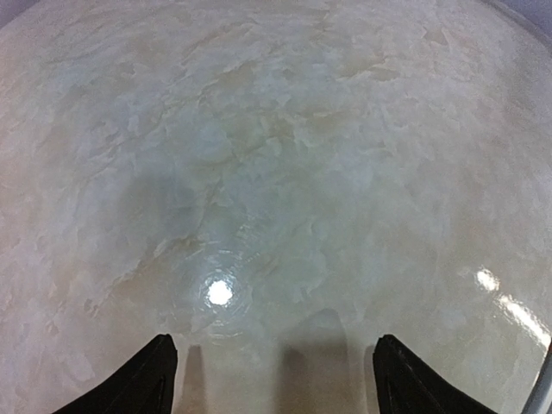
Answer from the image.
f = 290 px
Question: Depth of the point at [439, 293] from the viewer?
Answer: 12.7 centimetres

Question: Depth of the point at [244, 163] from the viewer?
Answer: 15.6 centimetres

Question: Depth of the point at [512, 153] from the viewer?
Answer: 16.9 centimetres

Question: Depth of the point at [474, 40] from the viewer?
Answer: 23.9 centimetres

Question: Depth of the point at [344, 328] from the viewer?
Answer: 12.0 centimetres

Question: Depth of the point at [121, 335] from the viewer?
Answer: 11.4 centimetres

